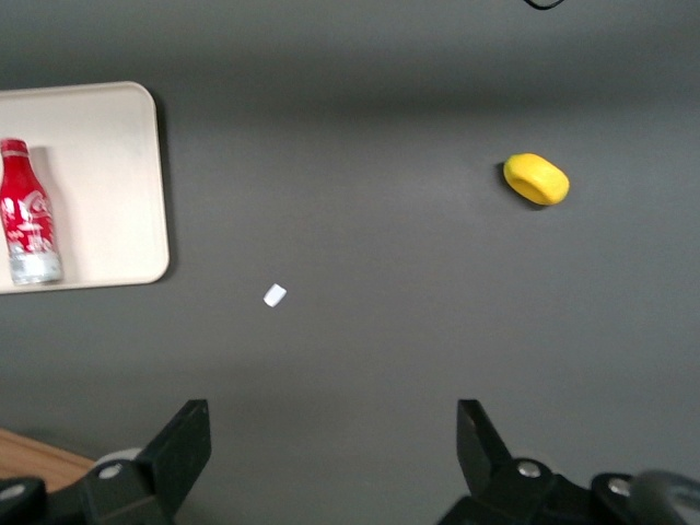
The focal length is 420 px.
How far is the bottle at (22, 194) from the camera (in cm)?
53.5
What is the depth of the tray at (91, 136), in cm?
57.8
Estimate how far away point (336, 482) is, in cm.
58.4
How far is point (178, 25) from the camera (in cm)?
57.0
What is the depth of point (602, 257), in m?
0.565
